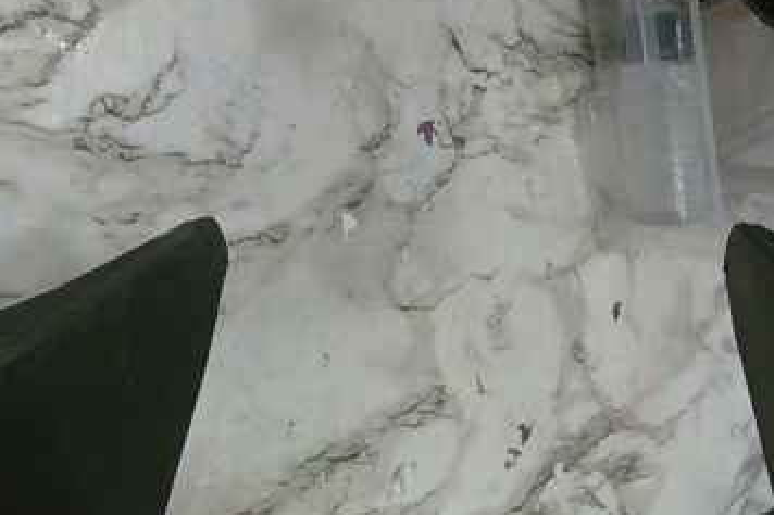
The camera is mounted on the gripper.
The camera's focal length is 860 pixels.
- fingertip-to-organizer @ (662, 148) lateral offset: Right by 7.1 cm
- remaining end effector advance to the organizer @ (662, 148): 14.8 cm
